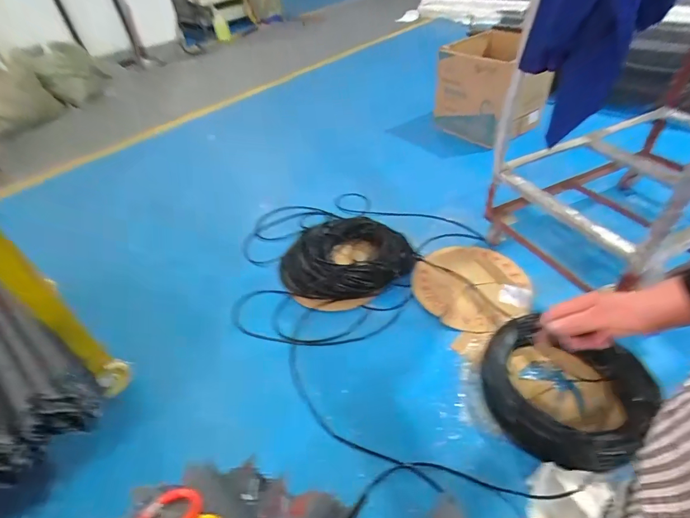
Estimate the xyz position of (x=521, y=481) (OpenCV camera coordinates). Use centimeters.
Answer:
(48.1, 60.6, 102.7)

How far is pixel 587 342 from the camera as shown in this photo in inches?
17.53

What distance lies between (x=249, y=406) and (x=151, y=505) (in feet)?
2.708

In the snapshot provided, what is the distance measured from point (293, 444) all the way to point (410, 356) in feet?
1.612

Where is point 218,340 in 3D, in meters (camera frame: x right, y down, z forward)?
(-0.478, 0.311, 1.430)

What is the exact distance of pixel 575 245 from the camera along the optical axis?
5.158 ft

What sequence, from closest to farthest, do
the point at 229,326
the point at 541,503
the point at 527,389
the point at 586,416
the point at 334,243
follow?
1. the point at 541,503
2. the point at 586,416
3. the point at 527,389
4. the point at 229,326
5. the point at 334,243

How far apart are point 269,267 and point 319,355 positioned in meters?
0.494

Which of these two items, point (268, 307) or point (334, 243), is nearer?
point (268, 307)

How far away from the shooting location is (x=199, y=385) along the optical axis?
1.329 m

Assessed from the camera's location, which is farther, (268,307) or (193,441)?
(268,307)

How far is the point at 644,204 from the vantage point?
1.877 meters

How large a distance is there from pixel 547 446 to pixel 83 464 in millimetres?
1435

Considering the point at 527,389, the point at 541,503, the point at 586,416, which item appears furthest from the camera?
the point at 527,389

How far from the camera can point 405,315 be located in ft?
4.833

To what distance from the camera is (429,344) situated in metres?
1.376

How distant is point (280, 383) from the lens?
4.360 ft

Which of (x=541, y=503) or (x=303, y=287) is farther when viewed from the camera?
(x=303, y=287)

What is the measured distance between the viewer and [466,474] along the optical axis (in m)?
1.060

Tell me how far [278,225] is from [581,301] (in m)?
1.599

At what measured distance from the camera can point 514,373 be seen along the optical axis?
1.262m

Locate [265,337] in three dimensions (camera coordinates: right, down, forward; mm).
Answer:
(-309, 304, 1461)

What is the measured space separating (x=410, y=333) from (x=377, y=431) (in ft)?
1.239
